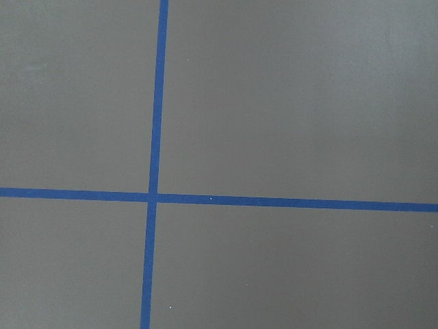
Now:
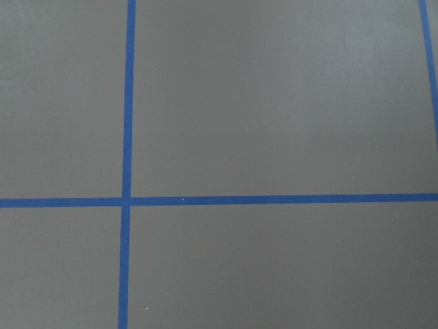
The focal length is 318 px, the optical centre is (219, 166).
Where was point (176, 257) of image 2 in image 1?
[201, 257]
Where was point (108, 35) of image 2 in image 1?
[139, 21]
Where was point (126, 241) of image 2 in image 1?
[151, 238]
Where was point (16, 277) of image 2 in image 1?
[39, 269]
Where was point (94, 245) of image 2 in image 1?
[118, 240]
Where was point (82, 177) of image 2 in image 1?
[108, 170]
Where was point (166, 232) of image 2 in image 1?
[192, 231]
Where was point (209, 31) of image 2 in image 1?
[245, 22]
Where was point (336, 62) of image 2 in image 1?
[378, 60]
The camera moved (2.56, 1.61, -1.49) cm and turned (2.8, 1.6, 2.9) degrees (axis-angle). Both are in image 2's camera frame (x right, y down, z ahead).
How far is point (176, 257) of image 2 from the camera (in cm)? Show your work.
Match in image 1: (201, 257)
Lens distortion: small
Corrected for the turn = (201, 257) rotated by (-2.8, -1.6, -2.9) degrees = (197, 275)
Parallax in x = 197 - 176 = 21 px
Pixels from centre = 197 - 219 = -22 px
Depth = (focal length · move right - pixels from centre · move ahead) / parallax = (318 · 2.56 - (-22) · (-1.49)) / 21 = (814.08 - 32.78) / 21 = 781.3 / 21 = 37.2 cm
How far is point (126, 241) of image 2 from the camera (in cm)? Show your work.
Match in image 1: (151, 238)
Lens distortion: small
Corrected for the turn = (151, 238) rotated by (-2.8, -1.6, -2.9) degrees = (145, 259)
Parallax in x = 145 - 126 = 19 px
Pixels from centre = 145 - 219 = -74 px
Depth = (focal length · move right - pixels from centre · move ahead) / parallax = (318 · 2.56 - (-74) · (-1.49)) / 19 = (814.08 - 110.26) / 19 = 703.82 / 19 = 37.0 cm
